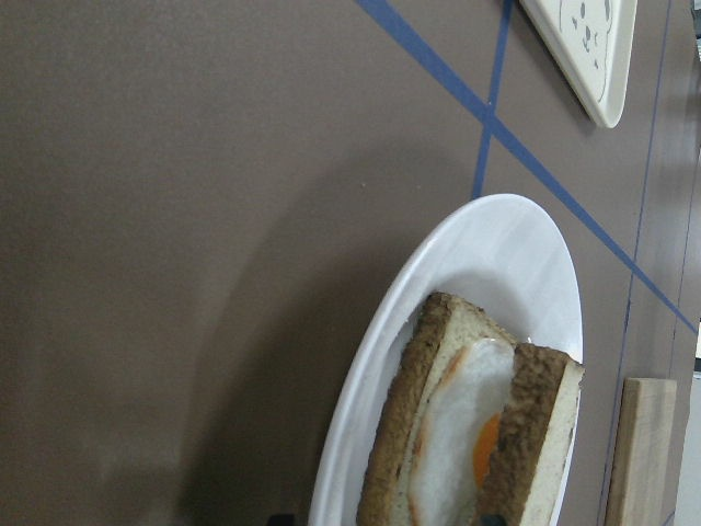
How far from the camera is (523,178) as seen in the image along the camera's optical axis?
0.298 m

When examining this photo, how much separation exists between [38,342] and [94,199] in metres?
0.032

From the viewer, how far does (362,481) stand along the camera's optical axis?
185 mm

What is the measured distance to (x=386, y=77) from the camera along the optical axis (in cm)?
18.9

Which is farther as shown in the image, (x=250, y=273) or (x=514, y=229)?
(x=514, y=229)

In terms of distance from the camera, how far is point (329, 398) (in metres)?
0.178

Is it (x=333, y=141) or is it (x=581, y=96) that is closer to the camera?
(x=333, y=141)

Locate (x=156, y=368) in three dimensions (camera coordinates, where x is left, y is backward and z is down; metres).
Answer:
(0.048, -0.126, 0.025)

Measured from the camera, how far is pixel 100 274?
114 mm

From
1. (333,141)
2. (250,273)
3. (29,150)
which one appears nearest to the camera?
(29,150)

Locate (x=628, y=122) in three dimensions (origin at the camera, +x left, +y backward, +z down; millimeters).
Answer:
(-263, -482, -136)

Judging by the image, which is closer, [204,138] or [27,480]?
[27,480]

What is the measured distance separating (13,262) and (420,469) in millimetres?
147

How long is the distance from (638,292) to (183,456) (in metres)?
0.593

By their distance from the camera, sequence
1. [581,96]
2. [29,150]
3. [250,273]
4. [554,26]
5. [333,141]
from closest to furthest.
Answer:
[29,150] → [250,273] → [333,141] → [554,26] → [581,96]

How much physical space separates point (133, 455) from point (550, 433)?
0.130 m

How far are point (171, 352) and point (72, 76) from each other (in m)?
0.067

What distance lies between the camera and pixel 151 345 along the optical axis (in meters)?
0.125

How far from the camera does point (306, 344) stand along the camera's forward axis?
167mm

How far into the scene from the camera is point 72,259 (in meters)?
0.110

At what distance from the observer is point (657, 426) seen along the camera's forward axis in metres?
0.686

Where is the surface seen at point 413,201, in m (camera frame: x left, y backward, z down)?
(-0.026, -0.210, -0.027)

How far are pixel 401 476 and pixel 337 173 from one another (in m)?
0.111
